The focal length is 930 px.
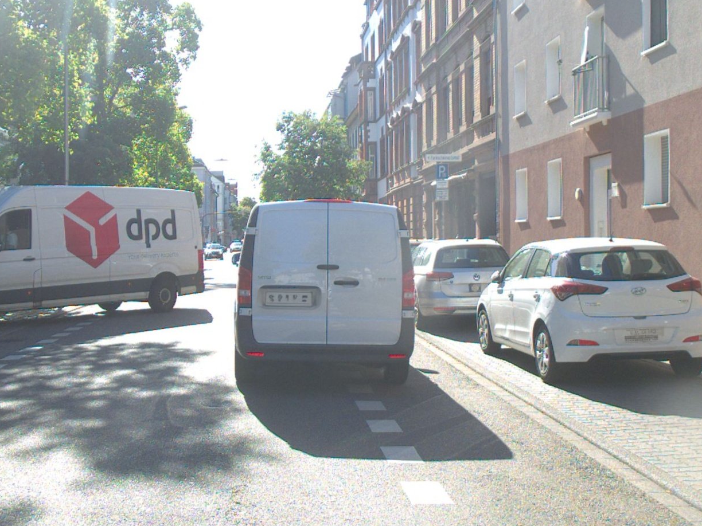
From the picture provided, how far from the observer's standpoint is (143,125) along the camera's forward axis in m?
47.8

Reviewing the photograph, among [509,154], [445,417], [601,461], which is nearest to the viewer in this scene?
[601,461]

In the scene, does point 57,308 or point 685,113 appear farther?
point 57,308

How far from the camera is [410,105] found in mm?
45122

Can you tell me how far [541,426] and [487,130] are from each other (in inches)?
902

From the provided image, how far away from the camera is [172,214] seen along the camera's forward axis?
1971 centimetres

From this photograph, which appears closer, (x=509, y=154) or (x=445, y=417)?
(x=445, y=417)

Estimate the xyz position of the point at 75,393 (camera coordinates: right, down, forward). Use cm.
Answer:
(-281, 127, 933)

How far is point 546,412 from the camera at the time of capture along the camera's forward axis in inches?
339

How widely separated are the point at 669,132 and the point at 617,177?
2.33 meters

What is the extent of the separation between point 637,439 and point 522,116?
63.4 ft

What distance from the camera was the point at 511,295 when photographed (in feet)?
37.7

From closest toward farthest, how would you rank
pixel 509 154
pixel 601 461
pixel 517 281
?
pixel 601 461 < pixel 517 281 < pixel 509 154

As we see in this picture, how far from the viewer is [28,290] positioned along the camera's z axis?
1676 centimetres

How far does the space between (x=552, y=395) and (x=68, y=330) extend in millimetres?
9899

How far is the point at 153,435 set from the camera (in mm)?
7237

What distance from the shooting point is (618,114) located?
19.1 metres

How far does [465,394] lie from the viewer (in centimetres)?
948

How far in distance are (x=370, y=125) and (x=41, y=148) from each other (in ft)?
96.0

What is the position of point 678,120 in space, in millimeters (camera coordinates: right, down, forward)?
(5717, -2375, 16459)

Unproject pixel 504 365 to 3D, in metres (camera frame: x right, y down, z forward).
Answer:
(1.87, 1.19, 11.46)

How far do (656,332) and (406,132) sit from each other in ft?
123

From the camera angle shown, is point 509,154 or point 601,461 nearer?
point 601,461
